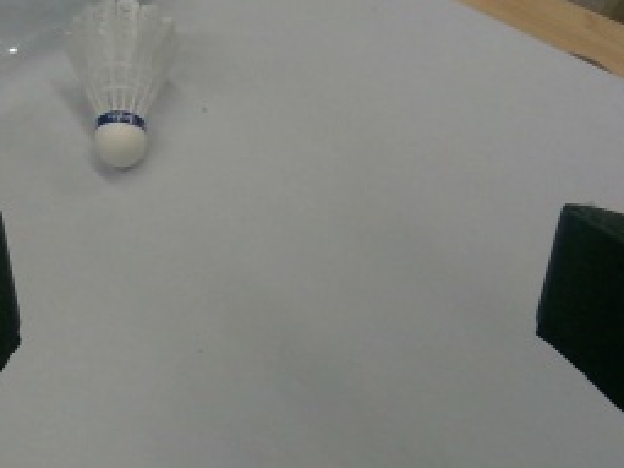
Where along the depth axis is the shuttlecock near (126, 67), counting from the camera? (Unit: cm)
25.8 centimetres.
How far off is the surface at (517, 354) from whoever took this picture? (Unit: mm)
234 millimetres.
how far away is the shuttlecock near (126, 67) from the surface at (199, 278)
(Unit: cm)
11.5 centimetres.
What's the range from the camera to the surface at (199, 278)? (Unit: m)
0.236 metres.
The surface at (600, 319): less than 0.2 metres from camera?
Yes.
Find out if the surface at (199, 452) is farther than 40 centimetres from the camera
No.
